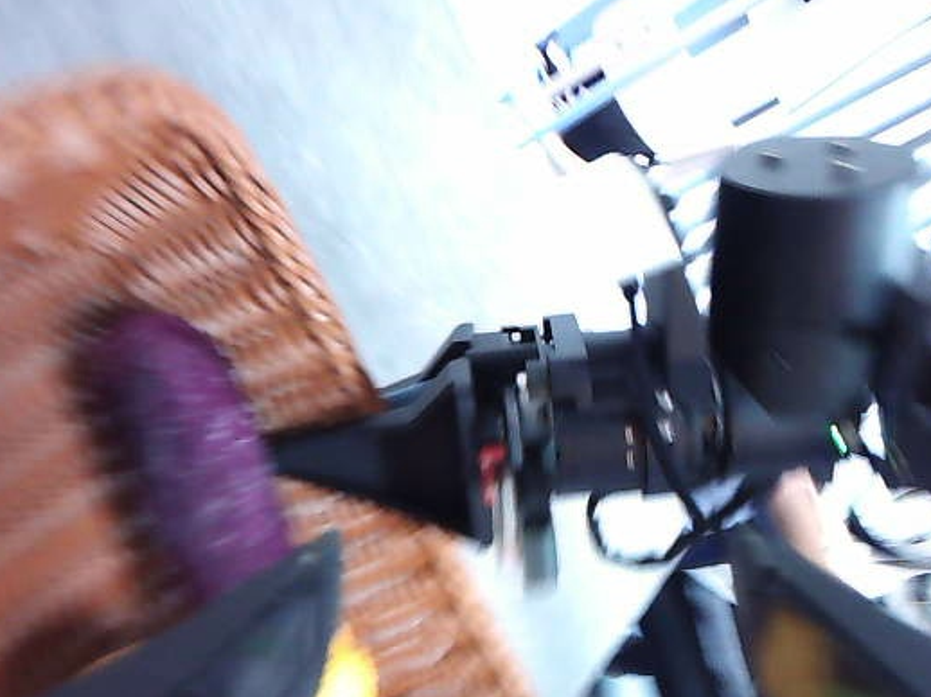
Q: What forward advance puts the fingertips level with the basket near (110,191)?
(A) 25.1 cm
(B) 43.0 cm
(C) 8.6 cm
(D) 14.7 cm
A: (D)
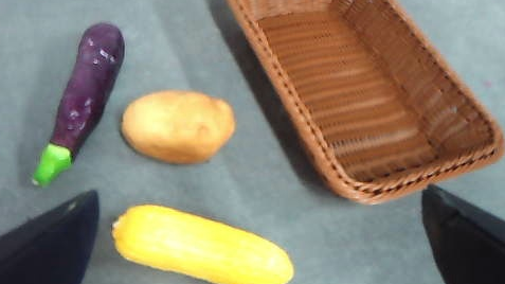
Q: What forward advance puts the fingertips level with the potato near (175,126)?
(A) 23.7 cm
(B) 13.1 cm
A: (A)
